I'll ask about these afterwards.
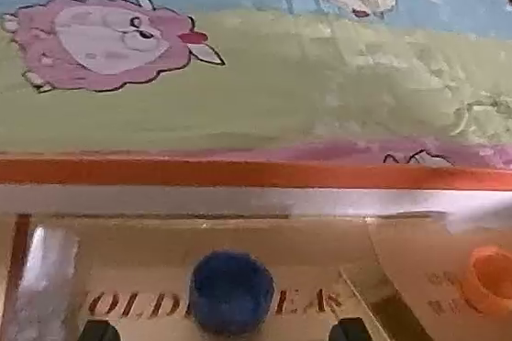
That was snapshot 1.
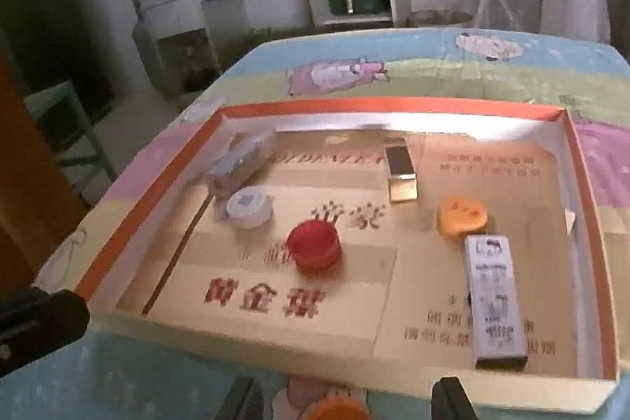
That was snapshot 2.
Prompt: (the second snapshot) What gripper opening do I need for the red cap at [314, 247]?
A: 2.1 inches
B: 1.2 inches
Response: B

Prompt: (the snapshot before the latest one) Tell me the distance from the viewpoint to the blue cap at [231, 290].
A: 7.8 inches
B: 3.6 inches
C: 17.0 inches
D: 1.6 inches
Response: A

